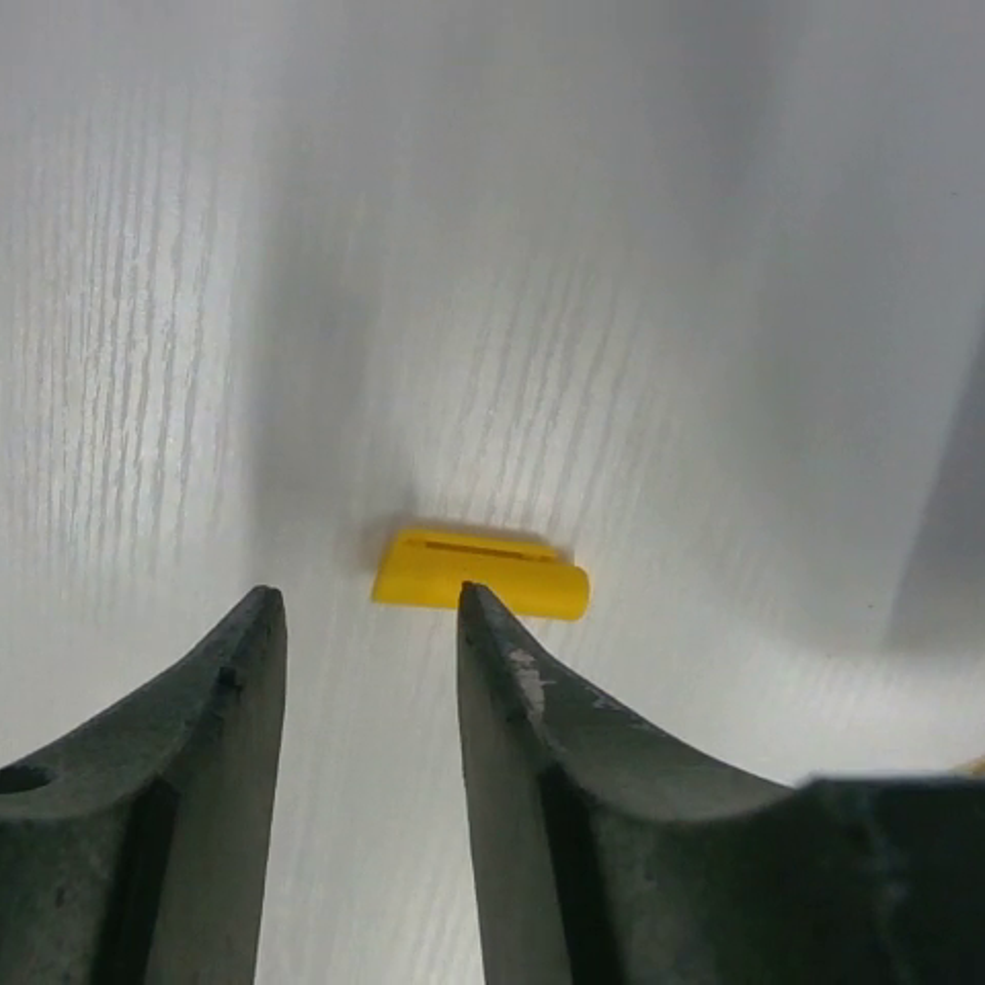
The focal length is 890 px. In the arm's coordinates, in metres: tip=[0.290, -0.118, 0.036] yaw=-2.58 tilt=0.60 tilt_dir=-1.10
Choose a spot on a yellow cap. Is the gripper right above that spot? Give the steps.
Yellow cap: pixel (434, 559)
Where the gripper would land: (360, 550)
Error right in the picture ≈ 0.014 m
Error up in the picture ≈ 0.000 m
Picture right, in the arm's axes = (cos(yaw), sin(yaw)) = (cos(-2.58), sin(-2.58)) = (-0.846, -0.533)
Picture up, in the arm's axes = (-sin(yaw), cos(yaw)) = (0.533, -0.846)
Move = error right × picture right + error up × picture up = 0.014 × (-0.846, -0.533) + 0.000 × (0.533, -0.846) = (-0.012, -0.007) m
Goal = tip + move = (0.290, -0.118) + (-0.012, -0.007) = (0.278, -0.125) m
Distance to move = √((-0.012)² + (-0.007)²) = 0.014 m
Lined up (within 0.02 m)? 0.014 < 0.02, so yes
